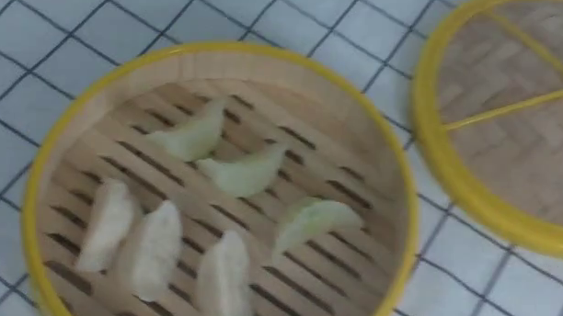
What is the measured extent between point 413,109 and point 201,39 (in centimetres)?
16.4

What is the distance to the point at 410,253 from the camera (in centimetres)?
47.7

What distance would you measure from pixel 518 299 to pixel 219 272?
0.658ft

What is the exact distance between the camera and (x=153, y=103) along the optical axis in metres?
0.542

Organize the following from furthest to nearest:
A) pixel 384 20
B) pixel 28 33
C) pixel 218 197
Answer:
pixel 384 20
pixel 28 33
pixel 218 197

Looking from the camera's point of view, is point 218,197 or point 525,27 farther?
point 525,27

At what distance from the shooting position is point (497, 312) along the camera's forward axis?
1.757 ft

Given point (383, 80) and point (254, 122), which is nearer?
point (254, 122)

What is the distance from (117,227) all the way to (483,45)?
0.996 feet

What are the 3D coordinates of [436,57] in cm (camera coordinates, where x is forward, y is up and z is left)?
(60.4, 7.4, -11.3)

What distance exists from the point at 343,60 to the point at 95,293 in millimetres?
257

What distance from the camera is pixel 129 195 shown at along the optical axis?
0.514 m

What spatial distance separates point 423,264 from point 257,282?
4.60 inches

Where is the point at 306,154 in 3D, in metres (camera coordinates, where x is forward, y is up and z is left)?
(0.542, 0.002, -0.016)

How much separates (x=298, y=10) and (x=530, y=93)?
0.605 ft

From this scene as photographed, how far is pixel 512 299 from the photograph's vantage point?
1.776 ft

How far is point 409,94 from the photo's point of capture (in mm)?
612

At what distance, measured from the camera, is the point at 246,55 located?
526 millimetres

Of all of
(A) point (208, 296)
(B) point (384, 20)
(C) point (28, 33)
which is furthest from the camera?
(B) point (384, 20)

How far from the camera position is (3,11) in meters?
0.604

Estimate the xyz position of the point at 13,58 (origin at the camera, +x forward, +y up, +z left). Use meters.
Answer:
(0.585, 0.070, 0.186)

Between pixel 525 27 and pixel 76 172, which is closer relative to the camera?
pixel 76 172

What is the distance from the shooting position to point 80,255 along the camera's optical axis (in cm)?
48.7
